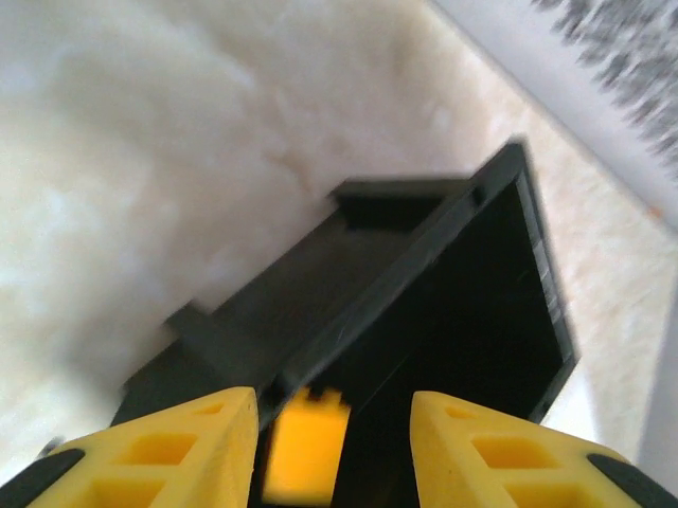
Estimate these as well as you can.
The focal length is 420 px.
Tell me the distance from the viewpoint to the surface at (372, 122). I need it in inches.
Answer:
8.2in
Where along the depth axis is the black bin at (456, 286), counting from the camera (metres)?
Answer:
0.220m
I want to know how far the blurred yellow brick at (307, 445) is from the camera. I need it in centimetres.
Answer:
17.9cm
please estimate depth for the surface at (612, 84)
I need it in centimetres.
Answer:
26.9cm
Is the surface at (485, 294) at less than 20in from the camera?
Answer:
yes
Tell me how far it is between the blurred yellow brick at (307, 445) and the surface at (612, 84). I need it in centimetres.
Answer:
28.9cm
